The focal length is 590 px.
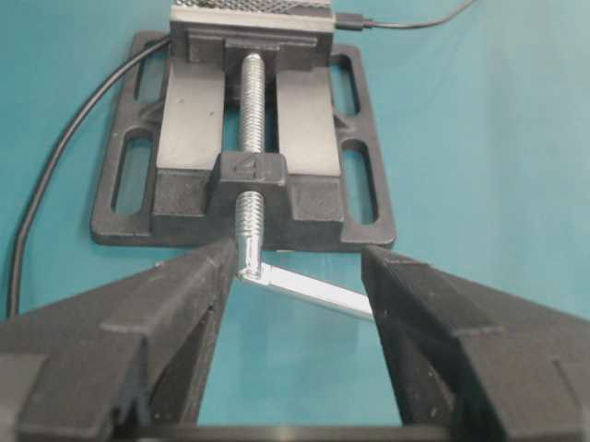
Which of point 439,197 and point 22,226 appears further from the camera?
point 439,197

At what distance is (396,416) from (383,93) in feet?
0.790

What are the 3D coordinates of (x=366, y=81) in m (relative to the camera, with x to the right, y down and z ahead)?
(0.059, -0.099, 0.423)

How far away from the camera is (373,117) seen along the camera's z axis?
15.64 inches

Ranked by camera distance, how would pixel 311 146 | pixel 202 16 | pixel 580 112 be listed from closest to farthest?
1. pixel 311 146
2. pixel 202 16
3. pixel 580 112

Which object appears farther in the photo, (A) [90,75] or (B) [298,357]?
(A) [90,75]

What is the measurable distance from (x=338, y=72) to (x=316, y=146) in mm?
123

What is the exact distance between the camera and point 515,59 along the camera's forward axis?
0.477m

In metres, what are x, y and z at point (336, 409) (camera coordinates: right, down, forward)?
(0.025, 0.090, 0.276)

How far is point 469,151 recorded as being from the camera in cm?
39.8

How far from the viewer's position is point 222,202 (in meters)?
0.291

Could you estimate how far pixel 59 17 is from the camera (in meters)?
0.444

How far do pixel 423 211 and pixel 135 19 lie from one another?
0.880 feet

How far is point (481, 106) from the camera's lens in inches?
17.01

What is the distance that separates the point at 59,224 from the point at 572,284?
0.957ft

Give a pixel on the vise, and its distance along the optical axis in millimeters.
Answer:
(250, 169), 287 millimeters

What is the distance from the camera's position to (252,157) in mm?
292

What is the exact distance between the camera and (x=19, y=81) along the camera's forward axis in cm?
39.2
